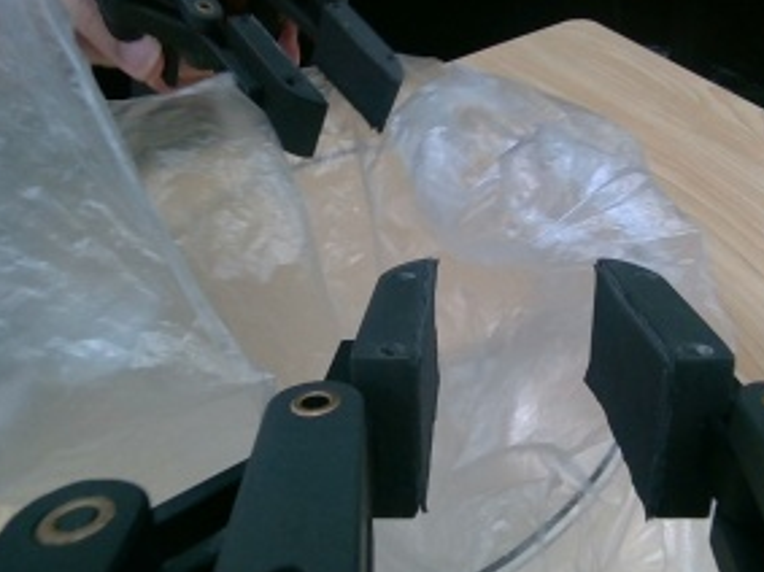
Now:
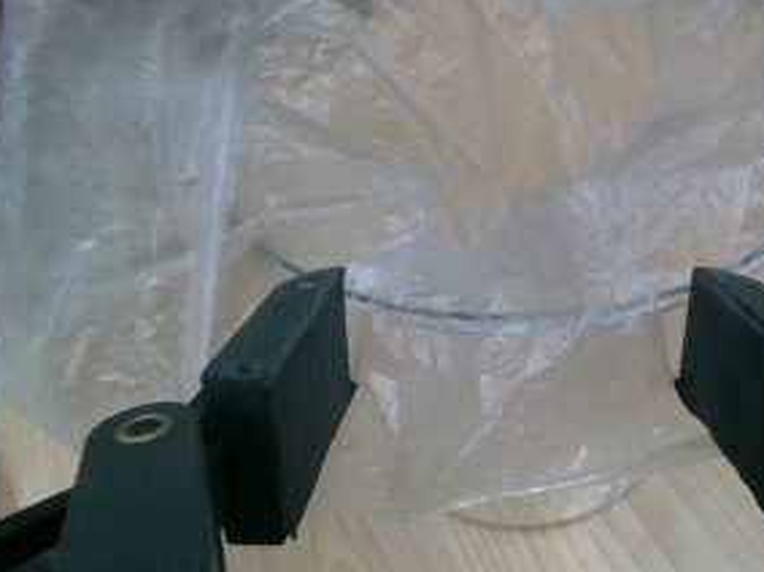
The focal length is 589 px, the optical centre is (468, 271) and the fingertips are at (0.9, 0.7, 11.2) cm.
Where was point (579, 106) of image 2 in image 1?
[464, 302]
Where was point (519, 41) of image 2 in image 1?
[401, 248]
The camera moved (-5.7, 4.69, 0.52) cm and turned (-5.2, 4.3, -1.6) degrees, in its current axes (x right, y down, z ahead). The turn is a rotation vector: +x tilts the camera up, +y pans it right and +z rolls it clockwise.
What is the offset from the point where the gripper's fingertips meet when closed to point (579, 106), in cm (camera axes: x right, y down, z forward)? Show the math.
Same point in image 1: (464, 302)
Lens distortion: small
Corrected for the turn = (464, 302) rotated by (5.2, -4.3, 1.6) degrees = (420, 248)
Parallax in x = 420 − 579 = -159 px
Pixels from centre = 420 − 468 = -48 px
Depth = (focal length × move right − pixels from centre × move ahead) / parallax = (589 × (-5.7) − (-48) × 0.52) / (-159) = (-3357.3 − (-24.96)) / (-159) = -3332.34 / (-159) = 21.0 cm
Right of the camera = (x − centre x) × depth / focal length = (579 − 468) × 21.0 / 589 = 4.0 cm
Down from the camera = (y − centre y) × depth / focal length = (106 − 271) × 21.0 / 589 = -5.9 cm
Offset = (right, down, depth) − fingertips = (4.0, -5.9, 21.0) − (0.9, 0.7, 11.2) = (3.1, -6.6, 9.8) cm
Between the fingers? no
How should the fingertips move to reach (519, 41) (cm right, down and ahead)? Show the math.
Same point in image 1: (401, 248)
Lens distortion: small
Corrected for the turn = (401, 248) rotated by (5.2, -4.3, 1.6) degrees = (356, 191)
Parallax in x = 356 − 519 = -163 px
Pixels from centre = 356 − 468 = -112 px
Depth = (focal length × move right − pixels from centre × move ahead) / parallax = (589 × (-5.7) − (-112) × 0.52) / (-163) = (-3357.3 − (-58.24)) / (-163) = -3299.06 / (-163) = 20.2 cm
Right of the camera = (x − centre x) × depth / focal length = (519 − 468) × 20.2 / 589 = 1.7 cm
Down from the camera = (y − centre y) × depth / focal length = (41 − 271) × 20.2 / 589 = -7.9 cm
Offset = (right, down, depth) − fingertips = (1.7, -7.9, 20.2) − (0.9, 0.7, 11.2) = (0.8, -8.6, 9.0) cm
Between the fingers? no
